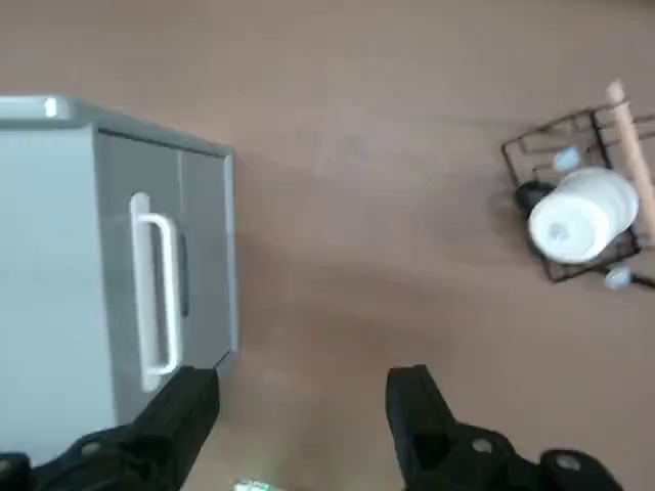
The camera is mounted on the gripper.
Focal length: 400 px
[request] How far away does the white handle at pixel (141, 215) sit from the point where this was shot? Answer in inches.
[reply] Approximately 15.2 in
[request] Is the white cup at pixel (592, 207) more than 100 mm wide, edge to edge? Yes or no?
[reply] No
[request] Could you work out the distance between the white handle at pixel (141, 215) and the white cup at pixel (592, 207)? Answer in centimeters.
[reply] Approximately 47.6 cm
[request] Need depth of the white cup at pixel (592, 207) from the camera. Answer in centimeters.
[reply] Approximately 43.4 cm
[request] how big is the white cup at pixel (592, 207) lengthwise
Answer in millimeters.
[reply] Approximately 124 mm
